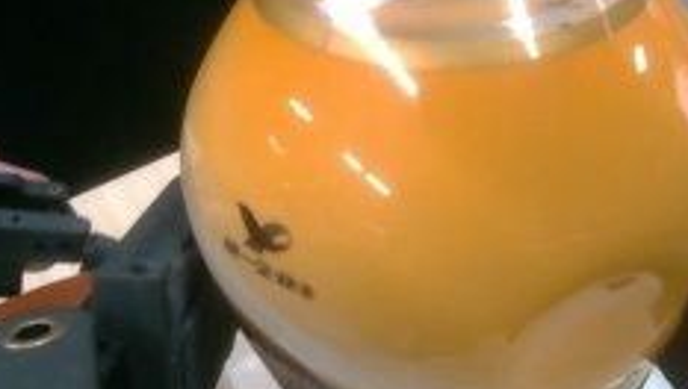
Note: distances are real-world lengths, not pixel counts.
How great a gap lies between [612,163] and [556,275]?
13 millimetres

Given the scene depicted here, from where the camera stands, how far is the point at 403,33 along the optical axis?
0.06 meters

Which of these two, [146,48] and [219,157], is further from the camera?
[146,48]

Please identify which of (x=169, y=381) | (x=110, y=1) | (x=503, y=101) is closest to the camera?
(x=503, y=101)

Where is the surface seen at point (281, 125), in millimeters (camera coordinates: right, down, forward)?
(-6, -7, 67)

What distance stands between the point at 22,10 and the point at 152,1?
0.748 feet

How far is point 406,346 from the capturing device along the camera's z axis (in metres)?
0.07

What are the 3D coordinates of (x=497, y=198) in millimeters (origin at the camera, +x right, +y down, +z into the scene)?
(15, 0, 62)

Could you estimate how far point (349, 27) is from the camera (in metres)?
0.07

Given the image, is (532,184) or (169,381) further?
(169,381)

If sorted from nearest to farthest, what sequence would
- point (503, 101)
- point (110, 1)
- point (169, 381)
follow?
1. point (503, 101)
2. point (169, 381)
3. point (110, 1)

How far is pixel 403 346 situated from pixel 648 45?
4.1 centimetres

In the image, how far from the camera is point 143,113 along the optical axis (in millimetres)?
1328

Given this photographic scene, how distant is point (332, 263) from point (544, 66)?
2.9 cm

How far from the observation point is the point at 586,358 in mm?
71

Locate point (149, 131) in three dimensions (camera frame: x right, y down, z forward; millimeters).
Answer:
(-406, -135, 1358)

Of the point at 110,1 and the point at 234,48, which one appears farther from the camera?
the point at 110,1

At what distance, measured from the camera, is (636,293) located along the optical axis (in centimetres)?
6.9

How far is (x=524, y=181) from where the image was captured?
0.06 meters

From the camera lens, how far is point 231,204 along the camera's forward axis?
71 mm

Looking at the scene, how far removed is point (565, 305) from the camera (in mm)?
66

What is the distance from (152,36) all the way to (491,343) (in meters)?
1.30

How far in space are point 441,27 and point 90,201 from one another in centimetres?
49.3
